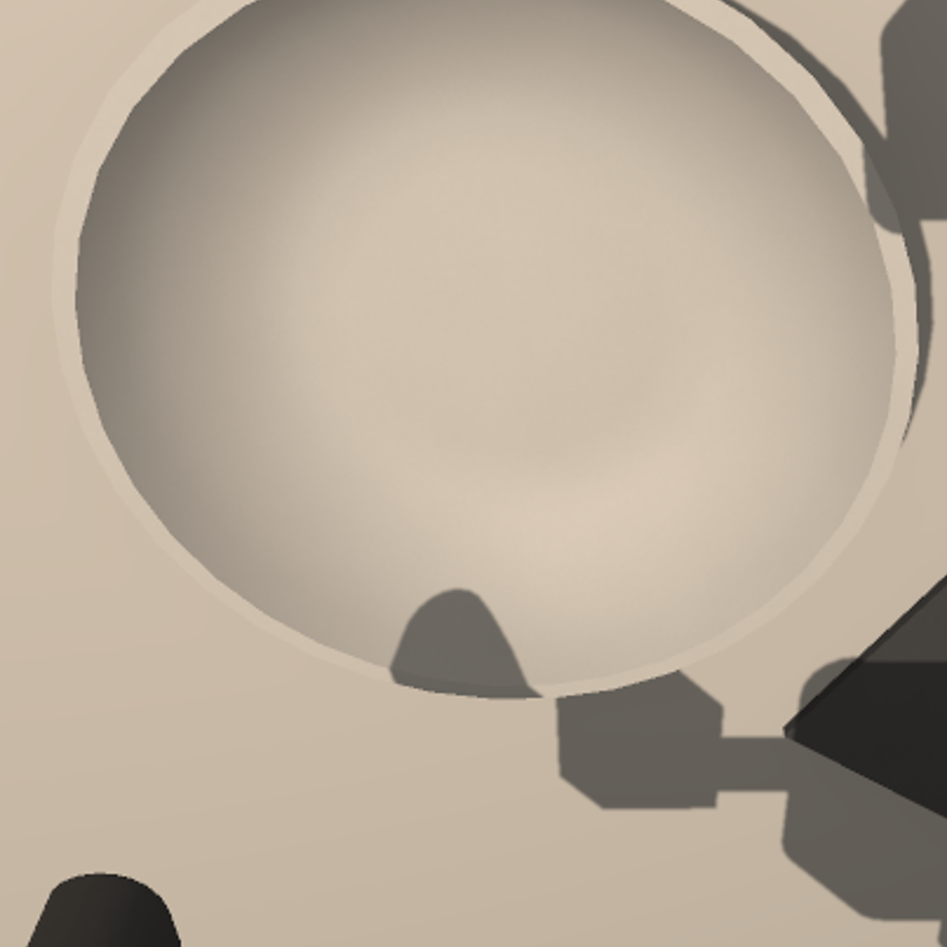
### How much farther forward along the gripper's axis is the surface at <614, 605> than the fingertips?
about 7.6 centimetres

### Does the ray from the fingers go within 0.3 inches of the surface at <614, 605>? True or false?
false

